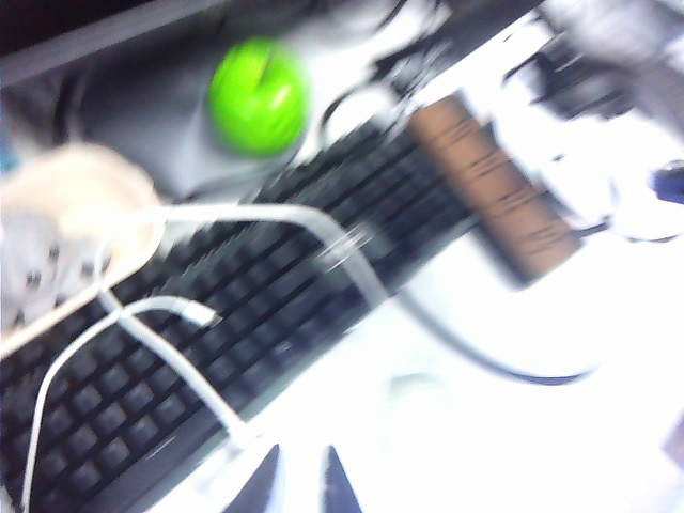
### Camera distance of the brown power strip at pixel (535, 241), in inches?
Relative to the camera, the brown power strip at pixel (535, 241) sits at a depth of 16.4 in.

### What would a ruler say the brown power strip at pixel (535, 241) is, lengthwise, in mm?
Judging from the image, the brown power strip at pixel (535, 241) is about 187 mm long.

